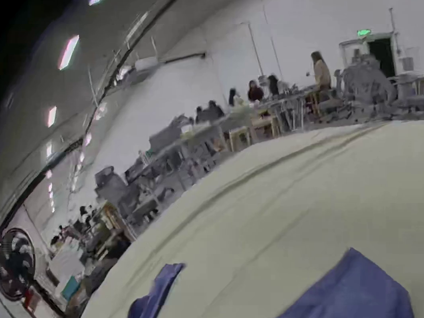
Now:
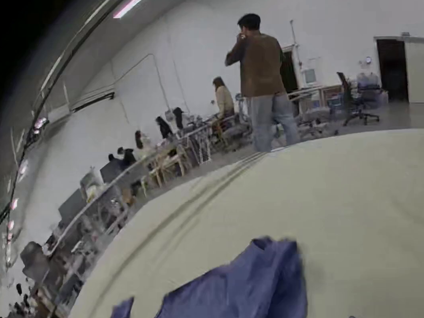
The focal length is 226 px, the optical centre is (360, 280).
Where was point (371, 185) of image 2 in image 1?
out of view
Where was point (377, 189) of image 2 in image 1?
out of view
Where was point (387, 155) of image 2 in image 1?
out of view
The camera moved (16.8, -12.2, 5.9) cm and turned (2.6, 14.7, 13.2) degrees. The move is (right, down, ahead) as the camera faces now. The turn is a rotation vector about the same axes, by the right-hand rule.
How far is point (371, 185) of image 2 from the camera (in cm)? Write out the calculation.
In image 1: out of view, so can't triangulate
Depth by eye ~ 47.0 cm
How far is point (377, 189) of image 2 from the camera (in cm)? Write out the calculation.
In image 1: out of view, so can't triangulate
Depth by eye ~ 45.6 cm
